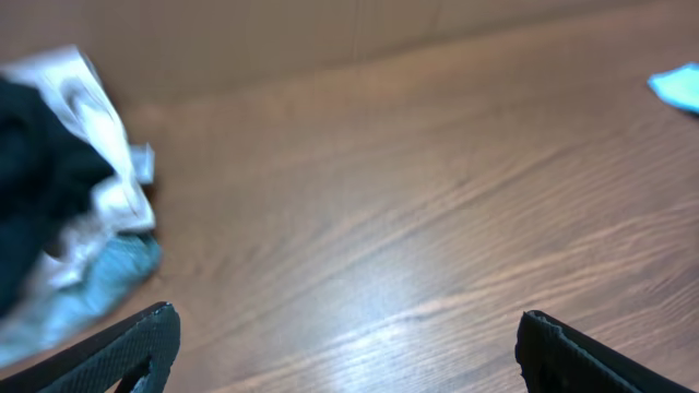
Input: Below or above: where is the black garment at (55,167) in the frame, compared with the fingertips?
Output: In the frame, the black garment at (55,167) is above the fingertips.
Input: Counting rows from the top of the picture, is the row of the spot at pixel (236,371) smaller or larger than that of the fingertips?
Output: The row number is larger for the spot at pixel (236,371).
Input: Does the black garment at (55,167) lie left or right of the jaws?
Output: It's left for the black garment at (55,167).
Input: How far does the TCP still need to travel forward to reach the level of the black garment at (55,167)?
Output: 196 mm from the fingertips.
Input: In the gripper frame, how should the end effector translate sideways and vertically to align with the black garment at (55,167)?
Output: The gripper should go 240 mm to the left and 32 mm down.
